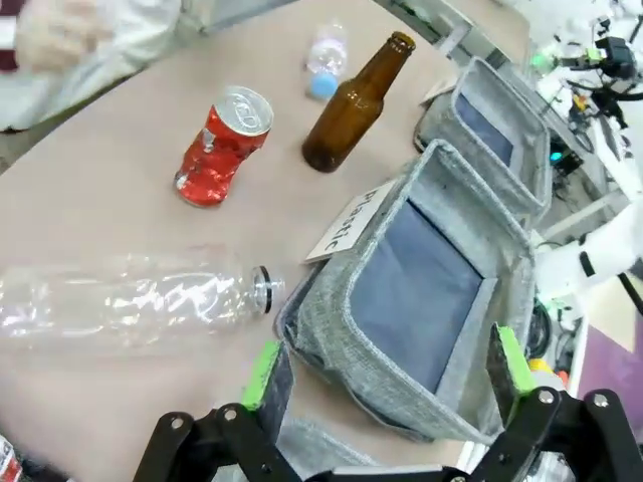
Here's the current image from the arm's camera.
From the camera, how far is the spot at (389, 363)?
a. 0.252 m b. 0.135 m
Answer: a.
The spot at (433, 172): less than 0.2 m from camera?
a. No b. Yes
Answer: a.
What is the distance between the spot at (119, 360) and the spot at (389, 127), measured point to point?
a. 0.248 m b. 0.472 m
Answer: b.
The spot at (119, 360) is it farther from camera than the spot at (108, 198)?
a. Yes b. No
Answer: b.
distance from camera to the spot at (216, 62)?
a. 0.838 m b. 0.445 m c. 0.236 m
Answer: b.
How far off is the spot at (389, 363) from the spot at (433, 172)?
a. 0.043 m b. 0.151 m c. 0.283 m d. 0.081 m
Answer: c.
